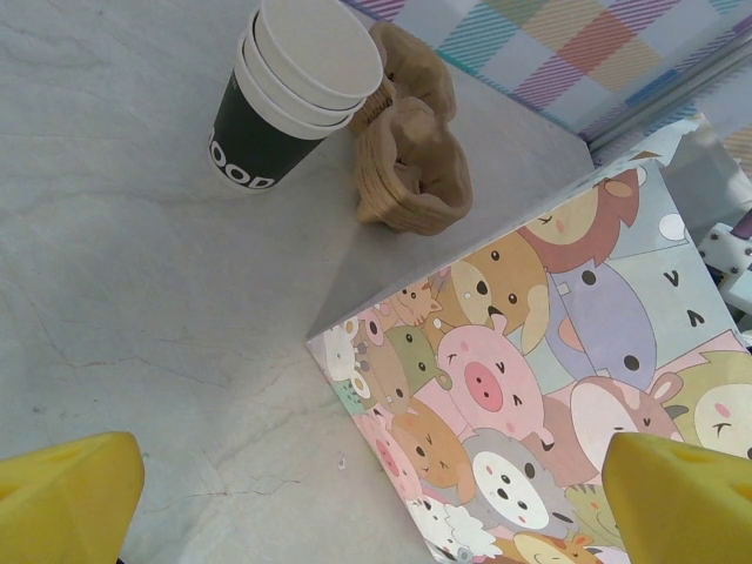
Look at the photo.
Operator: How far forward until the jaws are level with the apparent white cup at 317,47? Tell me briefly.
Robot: 24.7 centimetres along the approach axis.
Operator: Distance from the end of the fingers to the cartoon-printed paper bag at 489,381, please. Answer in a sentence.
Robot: The cartoon-printed paper bag at 489,381 is 15.4 centimetres away.
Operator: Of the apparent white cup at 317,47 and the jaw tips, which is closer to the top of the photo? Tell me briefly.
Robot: The apparent white cup at 317,47 is closer to the top edge than the jaw tips.
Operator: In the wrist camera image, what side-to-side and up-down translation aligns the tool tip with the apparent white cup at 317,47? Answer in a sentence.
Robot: Move the gripper 3.2 centimetres left and 7.9 centimetres up.
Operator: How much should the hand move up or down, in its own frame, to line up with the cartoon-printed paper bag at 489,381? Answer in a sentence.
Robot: For the arm to point straight at the cartoon-printed paper bag at 489,381, its up/down shift in gripper coordinates is 7.5 centimetres down.
